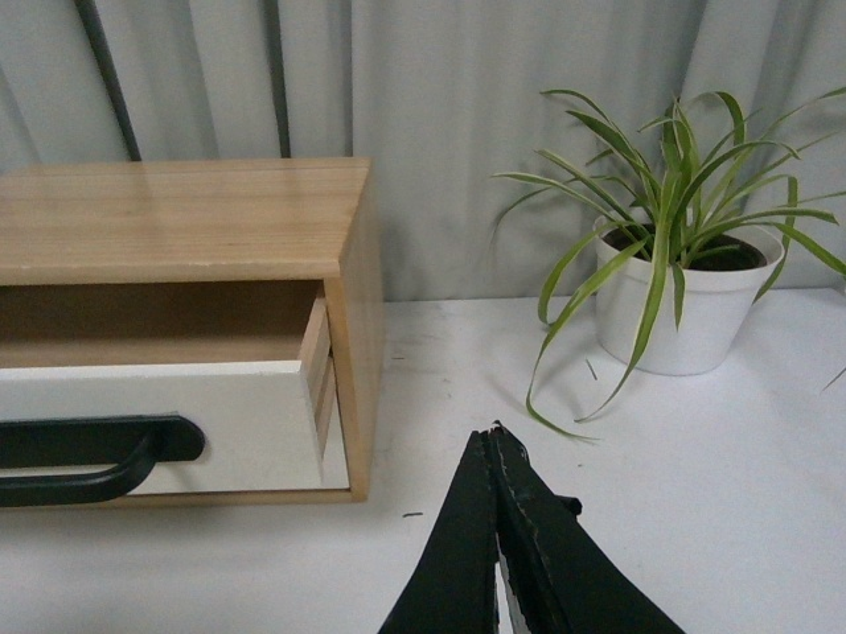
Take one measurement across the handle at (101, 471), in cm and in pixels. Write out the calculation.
Real size ≈ 3.8 cm
Opposite edges: (99, 419), (103, 501)
Size in the image = sqrt((103 - 99)^2 + (501 - 419)^2) = 82 px
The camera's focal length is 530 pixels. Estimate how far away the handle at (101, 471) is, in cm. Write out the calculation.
Distance = focal length * real size / size in the image = 530 * 3.8 / 82 = 24.6 cm
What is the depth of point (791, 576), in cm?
35.9
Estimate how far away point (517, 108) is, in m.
0.563
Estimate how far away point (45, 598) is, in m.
0.354
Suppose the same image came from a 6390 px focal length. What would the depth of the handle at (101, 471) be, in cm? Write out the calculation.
Distance = focal length * real size / size in the image = 6390 * 3.8 / 82 = 296.1 cm
